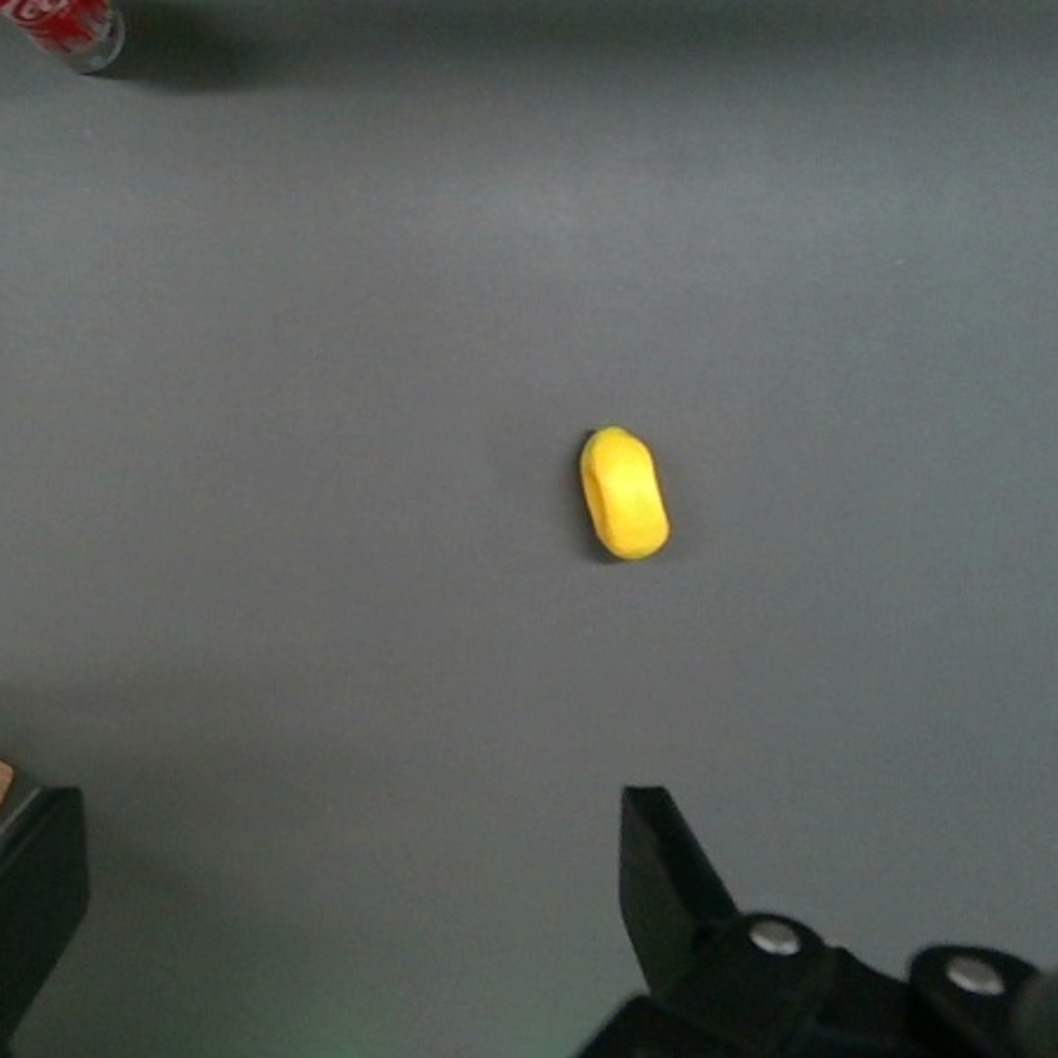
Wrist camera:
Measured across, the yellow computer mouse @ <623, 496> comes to 42 millimetres.
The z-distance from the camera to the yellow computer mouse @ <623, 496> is 544 millimetres.
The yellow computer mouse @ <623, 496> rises 57 millimetres from the table.
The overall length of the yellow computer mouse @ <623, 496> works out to 83 millimetres.
